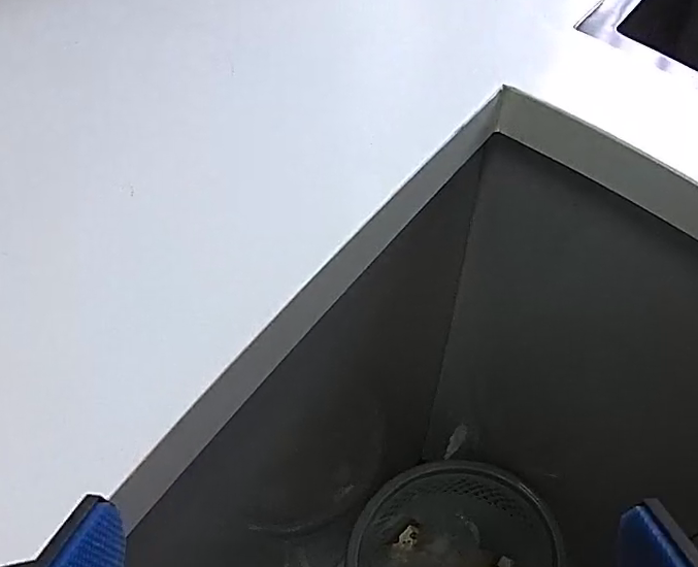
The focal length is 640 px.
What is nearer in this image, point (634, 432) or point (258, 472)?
point (258, 472)

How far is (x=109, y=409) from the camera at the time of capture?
23.6 centimetres

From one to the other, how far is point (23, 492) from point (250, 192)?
0.172 meters

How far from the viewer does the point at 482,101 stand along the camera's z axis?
1.120 feet

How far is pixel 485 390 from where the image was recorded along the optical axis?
0.657 m

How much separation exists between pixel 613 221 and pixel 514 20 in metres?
0.151

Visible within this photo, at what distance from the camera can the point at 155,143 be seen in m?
0.325

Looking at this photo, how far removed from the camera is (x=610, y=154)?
1.093 ft

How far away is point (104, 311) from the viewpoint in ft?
0.864

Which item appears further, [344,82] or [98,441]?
[344,82]

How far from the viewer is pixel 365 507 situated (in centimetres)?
72.8

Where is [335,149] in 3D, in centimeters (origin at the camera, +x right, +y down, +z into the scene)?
(-0.7, -6.8, 31.8)

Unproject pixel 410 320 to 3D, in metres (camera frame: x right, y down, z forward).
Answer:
(0.047, 0.028, 0.478)

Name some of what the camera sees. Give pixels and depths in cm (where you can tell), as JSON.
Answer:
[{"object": "round mesh trash basket", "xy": [528, 513]}, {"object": "white countertop", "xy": [126, 132], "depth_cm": 33.2}]

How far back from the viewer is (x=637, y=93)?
0.350 m

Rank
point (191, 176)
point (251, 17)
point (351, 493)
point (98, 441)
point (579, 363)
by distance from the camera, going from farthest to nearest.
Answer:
point (351, 493) > point (579, 363) > point (251, 17) > point (191, 176) > point (98, 441)

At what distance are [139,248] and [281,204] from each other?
7.0cm

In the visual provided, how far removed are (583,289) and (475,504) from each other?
1.567ft
